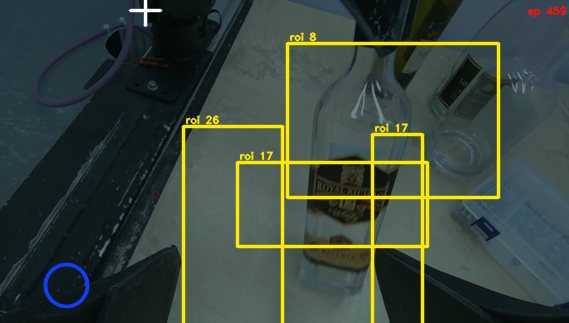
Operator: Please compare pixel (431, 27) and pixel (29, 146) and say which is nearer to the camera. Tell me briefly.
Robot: Pretty sure it's pixel (29, 146).
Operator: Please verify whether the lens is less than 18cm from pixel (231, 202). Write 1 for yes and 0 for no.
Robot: 0
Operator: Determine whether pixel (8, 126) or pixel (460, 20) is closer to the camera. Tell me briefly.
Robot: Pixel (8, 126) sits closer.
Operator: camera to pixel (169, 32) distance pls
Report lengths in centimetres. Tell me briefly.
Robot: Estimated at 45.6cm.
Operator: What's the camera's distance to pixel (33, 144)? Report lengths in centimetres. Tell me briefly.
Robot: Looks like 38.0cm.
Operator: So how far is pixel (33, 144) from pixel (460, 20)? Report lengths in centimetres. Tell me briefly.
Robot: It's about 74.1cm.
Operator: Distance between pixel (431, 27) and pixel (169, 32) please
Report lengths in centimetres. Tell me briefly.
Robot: Straight line: 34.4cm.
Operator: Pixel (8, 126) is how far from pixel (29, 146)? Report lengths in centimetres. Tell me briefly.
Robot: I get 4.0cm.
